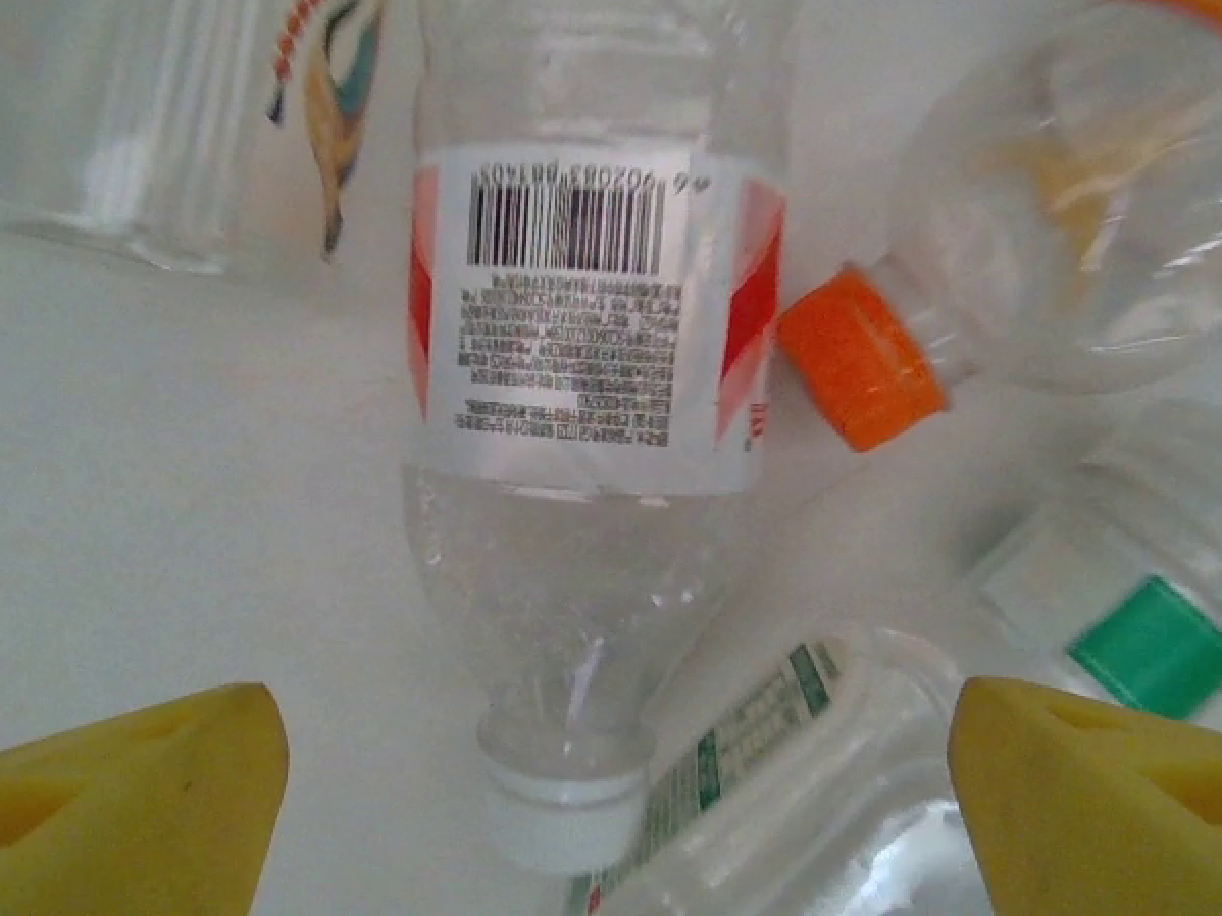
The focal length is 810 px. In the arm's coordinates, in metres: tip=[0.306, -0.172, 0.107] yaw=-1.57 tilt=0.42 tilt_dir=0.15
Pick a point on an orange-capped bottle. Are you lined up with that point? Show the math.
Orange-capped bottle: at (1059, 243)
Going straight down, the gripper lands at: (628, 637)
Offset right in the image ≈ 0.067 m
Offset up in the image ≈ 0.060 m
Image right, in the arm's axes = (cos(yaw), sin(yaw)) = (cos(-1.57), sin(-1.57)) = (0.001, -1.000)
Image up, in the arm's axes = (-sin(yaw), cos(yaw)) = (1.000, 0.001)
Move = offset right × image right + offset up × image up = 0.067 × (0.001, -1.000) + 0.060 × (1.000, 0.001) = (0.060, -0.067) m
New position = tip + move = (0.306, -0.172) + (0.060, -0.067) = (0.366, -0.239) m
Length of the move = √(0.060² + (-0.067)²) = 0.090 m
Lined up (within 0.02 m)? 0.090 ≥ 0.02, so no
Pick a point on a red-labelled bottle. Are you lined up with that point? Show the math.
Red-labelled bottle: at (590, 327)
Going straight down, the gripper lands at: (628, 637)
Offset right in the image ≈ -0.004 m
Offset up in the image ≈ 0.048 m
Image right, in the arm's axes = (cos(yaw), sin(yaw)) = (cos(-1.57), sin(-1.57)) = (0.001, -1.000)
Image up, in the arm's axes = (-sin(yaw), cos(yaw)) = (1.000, 0.001)
Move = offset right × image right + offset up × image up = -0.004 × (0.001, -1.000) + 0.048 × (1.000, 0.001) = (0.048, 0.004) m
New position = tip + move = (0.306, -0.172) + (0.048, 0.004) = (0.354, -0.168) m
Length of the move = √(0.048² + 0.004²) = 0.048 m
Lined up (within 0.02 m)? 0.048 ≥ 0.02, so no
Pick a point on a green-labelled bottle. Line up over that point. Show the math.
Green-labelled bottle: at (1151, 639)
Going straight down, the gripper lands at: (628, 637)
Offset right in the image ≈ 0.082 m
Offset up in the image ≈ -0.002 m
Image right, in the arm's axes = (cos(yaw), sin(yaw)) = (cos(-1.57), sin(-1.57)) = (0.001, -1.000)
Image up, in the arm's axes = (-sin(yaw), cos(yaw)) = (1.000, 0.001)
Move = offset right × image right + offset up × image up = 0.082 × (0.001, -1.000) + (-0.002) × (1.000, 0.001) = (-0.002, -0.082) m
New position = tip + move = (0.306, -0.172) + (-0.002, -0.082) = (0.304, -0.254) m
Length of the move = √((-0.002)² + (-0.082)²) = 0.082 m
Lined up before moving (within 0.02 m)? 0.082 ≥ 0.02, so no
